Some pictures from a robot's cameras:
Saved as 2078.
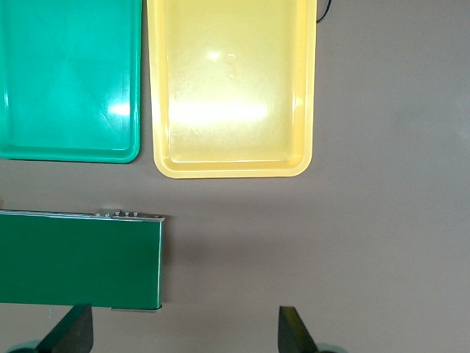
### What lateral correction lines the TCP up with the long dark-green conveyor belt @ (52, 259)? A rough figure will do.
left: 9 in

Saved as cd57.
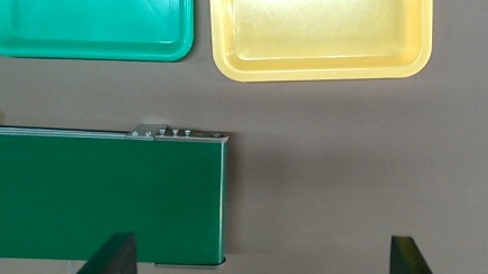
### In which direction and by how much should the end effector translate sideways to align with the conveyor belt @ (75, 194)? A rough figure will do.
left: 9 in

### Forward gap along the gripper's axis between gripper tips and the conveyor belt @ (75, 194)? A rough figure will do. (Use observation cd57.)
13 in

